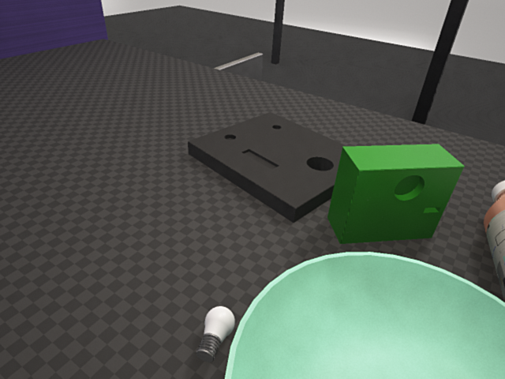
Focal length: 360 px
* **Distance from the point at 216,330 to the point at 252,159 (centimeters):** 20.8 cm
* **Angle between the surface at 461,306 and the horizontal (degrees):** 52 deg
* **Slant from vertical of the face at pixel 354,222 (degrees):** 0 deg
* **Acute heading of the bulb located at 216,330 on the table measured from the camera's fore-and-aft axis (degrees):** 15 deg
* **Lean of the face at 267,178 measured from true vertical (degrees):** 90 deg
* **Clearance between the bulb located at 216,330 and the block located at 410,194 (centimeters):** 12.1 cm
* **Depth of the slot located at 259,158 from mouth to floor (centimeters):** 0.3 cm
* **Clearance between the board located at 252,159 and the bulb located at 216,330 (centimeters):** 11.8 cm
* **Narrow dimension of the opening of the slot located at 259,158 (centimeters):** 1.2 cm
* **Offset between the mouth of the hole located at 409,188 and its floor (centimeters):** 0.7 cm
